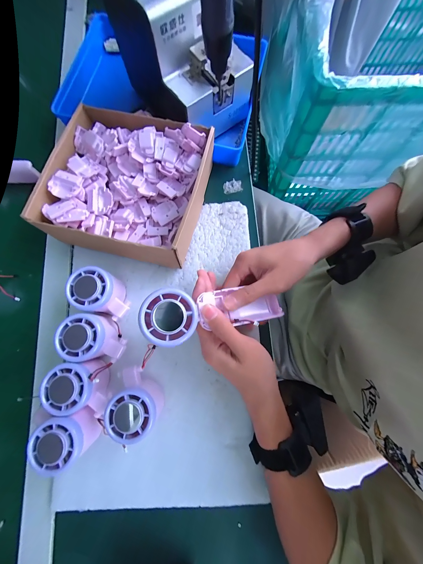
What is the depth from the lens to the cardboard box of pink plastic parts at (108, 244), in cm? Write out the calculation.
Edge pixels: (46, 163), (204, 201)
Physical size across the view ≈ 23.8 cm
Apparent size = sqrt((204 - 46)^2 + (201 - 163)^2) = 163 px
Focal length ≈ 210 px
Depth = focal length * physical size / apparent size = 210 * 23.8 / 163 = 30.7 cm
